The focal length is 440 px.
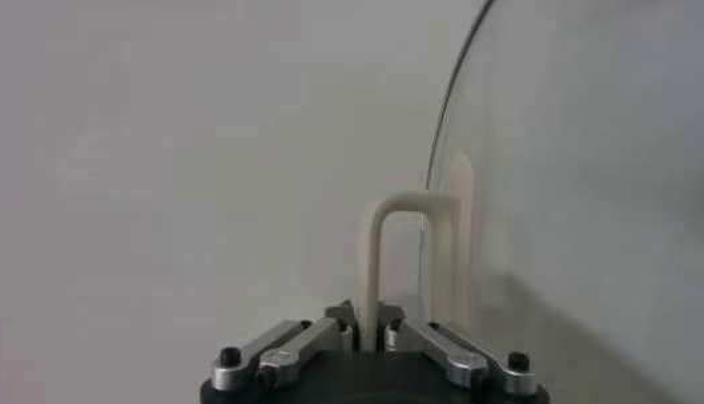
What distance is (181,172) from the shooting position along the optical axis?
1.889 feet

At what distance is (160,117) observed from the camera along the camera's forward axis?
564 mm

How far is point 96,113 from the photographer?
0.557m

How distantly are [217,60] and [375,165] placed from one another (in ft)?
0.809

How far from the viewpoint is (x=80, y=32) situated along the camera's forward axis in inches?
21.35

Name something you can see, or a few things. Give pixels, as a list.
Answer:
- cover (610, 182)
- handle (371, 255)

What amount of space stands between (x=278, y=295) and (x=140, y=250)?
0.197 m

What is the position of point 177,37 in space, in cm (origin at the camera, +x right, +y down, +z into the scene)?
(-22.2, -20.9, 55.2)

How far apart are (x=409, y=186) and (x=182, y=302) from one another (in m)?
0.350

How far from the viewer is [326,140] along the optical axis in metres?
0.583

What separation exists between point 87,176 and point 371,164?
0.377 m

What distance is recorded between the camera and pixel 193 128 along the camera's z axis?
1.867 ft

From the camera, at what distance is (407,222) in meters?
0.607

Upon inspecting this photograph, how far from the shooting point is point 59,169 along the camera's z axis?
0.564 m

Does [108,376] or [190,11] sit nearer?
[190,11]

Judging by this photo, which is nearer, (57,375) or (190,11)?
(190,11)

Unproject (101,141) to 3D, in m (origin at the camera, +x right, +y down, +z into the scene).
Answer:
(-0.326, -0.079, 0.563)
